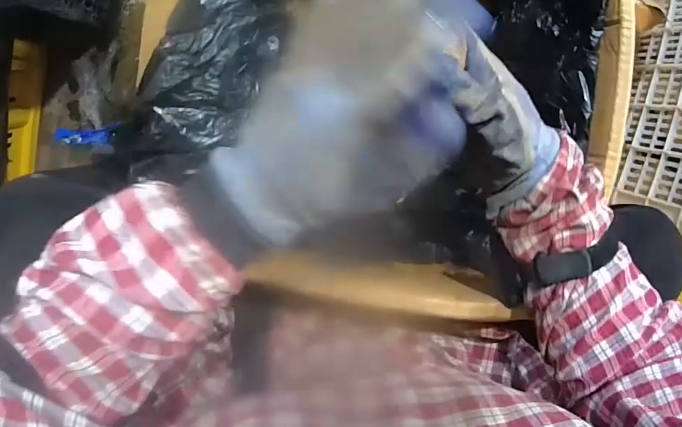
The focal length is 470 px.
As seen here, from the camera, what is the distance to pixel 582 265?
11.68 inches

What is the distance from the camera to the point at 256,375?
373 millimetres

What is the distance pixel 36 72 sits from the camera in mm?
563

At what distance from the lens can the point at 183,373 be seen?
33.1cm

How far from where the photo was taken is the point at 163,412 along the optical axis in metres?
0.309

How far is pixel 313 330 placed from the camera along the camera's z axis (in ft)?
1.336

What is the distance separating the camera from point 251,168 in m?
0.241

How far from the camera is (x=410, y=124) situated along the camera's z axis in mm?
206

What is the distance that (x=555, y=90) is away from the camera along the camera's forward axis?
437 millimetres
